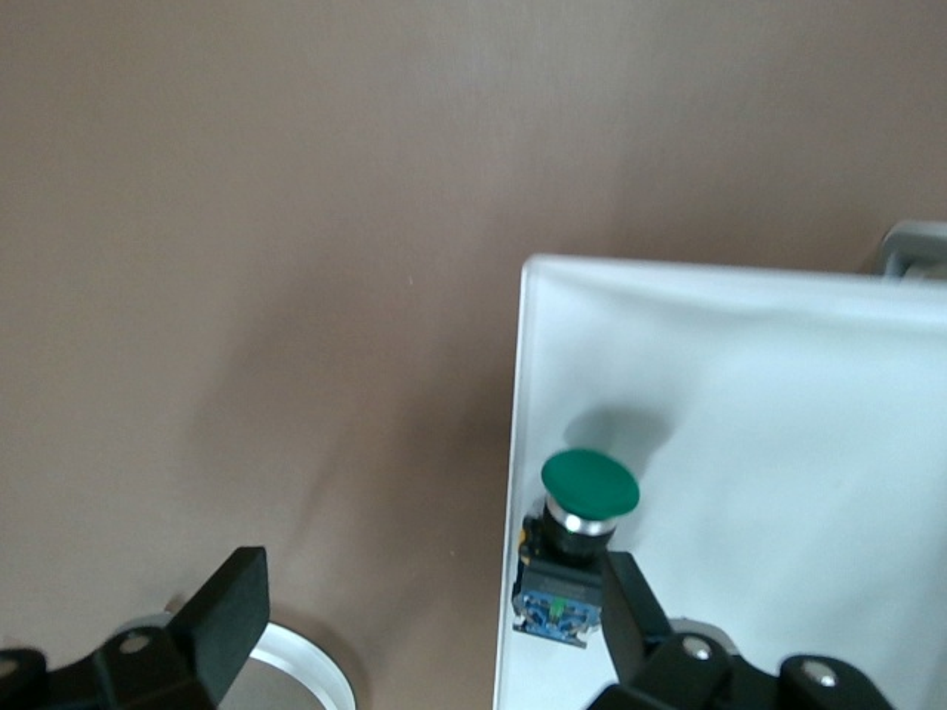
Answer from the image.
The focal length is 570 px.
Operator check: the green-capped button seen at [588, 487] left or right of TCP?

right

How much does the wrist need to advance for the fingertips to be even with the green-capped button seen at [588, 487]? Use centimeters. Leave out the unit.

5.6

